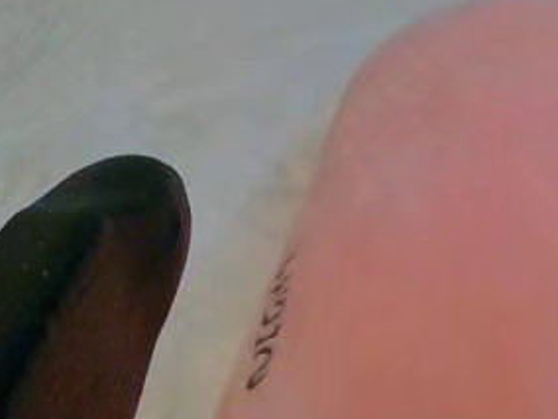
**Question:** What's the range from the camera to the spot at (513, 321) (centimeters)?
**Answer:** 20.1 cm

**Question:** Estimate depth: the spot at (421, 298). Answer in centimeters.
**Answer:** 21.7 cm

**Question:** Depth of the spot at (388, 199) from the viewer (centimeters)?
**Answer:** 25.0 cm

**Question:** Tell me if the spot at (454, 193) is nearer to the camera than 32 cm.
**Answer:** Yes

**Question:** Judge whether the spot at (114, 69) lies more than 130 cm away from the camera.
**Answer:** No

